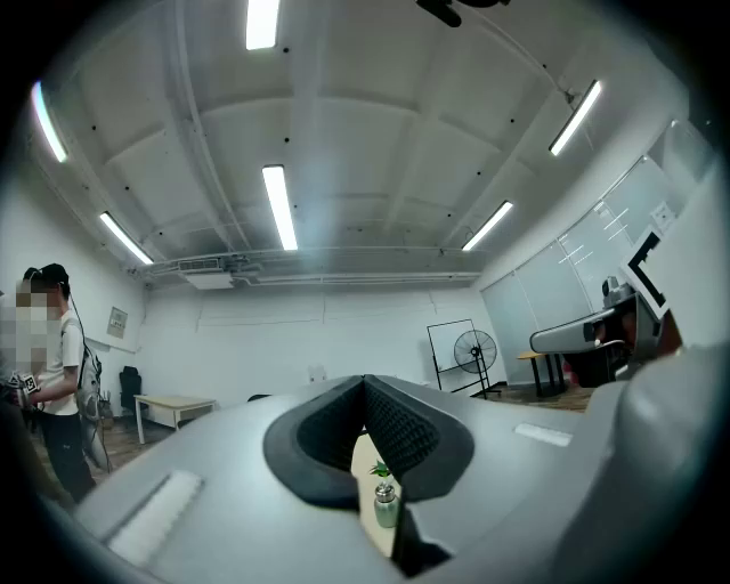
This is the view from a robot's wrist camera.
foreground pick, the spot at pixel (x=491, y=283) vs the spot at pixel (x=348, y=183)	The spot at pixel (x=348, y=183).
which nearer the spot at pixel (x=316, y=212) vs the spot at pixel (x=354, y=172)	The spot at pixel (x=354, y=172).
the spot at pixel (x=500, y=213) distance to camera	2.1 m.
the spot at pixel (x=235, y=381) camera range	2.3 m.
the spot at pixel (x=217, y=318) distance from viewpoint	2.7 m.
